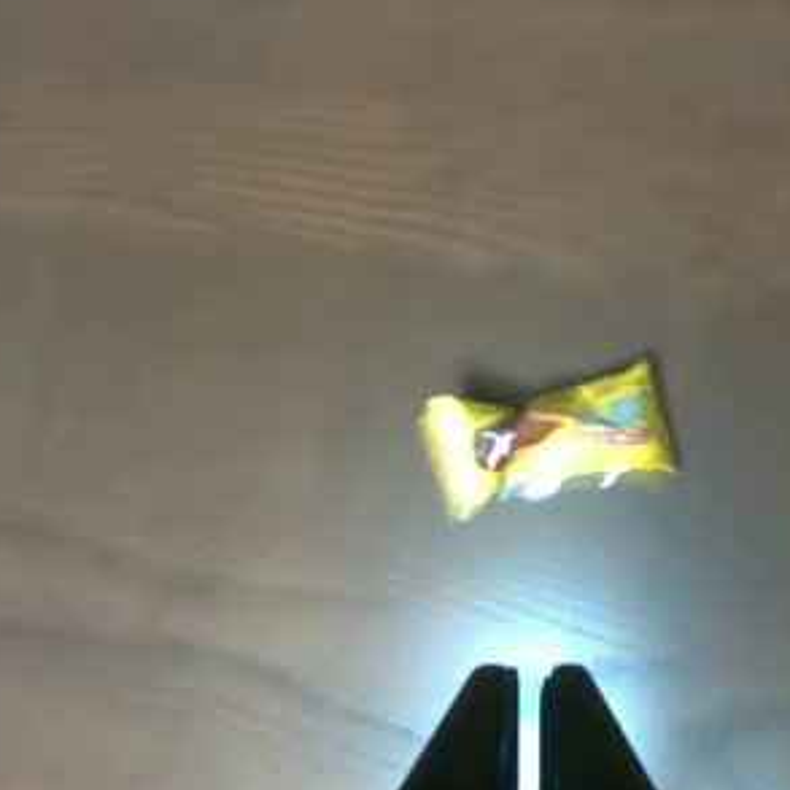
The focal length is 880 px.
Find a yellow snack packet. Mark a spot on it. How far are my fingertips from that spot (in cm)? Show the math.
Where the fingertips would meet: at (515, 707), depth: about 9.5 cm
Yellow snack packet: at (586, 435), depth: about 41.1 cm
Forward = object depth - fingertip depth = 41.1 - 9.5 = 31.6 cm
Right of the fingertips: about 3.0 cm
Down from the fingertips: about -1.6 cm
Straight-line distance = sqrt(forward^2 + right^2 + down^2) = sqrt(31.6^2 + 3.0^2 + (-1.6)^2) = 31.8 cm
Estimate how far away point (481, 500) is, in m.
0.431
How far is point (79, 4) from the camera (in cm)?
52.0
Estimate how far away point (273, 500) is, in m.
0.478
